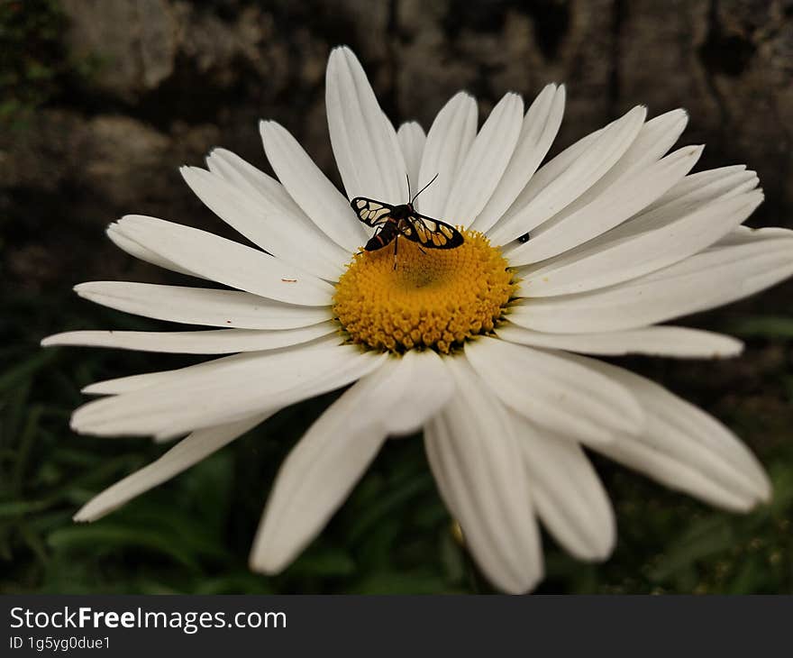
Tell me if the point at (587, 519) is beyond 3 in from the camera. yep
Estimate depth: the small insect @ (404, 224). 6.9 in
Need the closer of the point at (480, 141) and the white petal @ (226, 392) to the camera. the white petal @ (226, 392)
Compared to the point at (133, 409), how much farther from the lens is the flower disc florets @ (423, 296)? 1.0 in
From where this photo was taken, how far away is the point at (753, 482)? 5.1 in
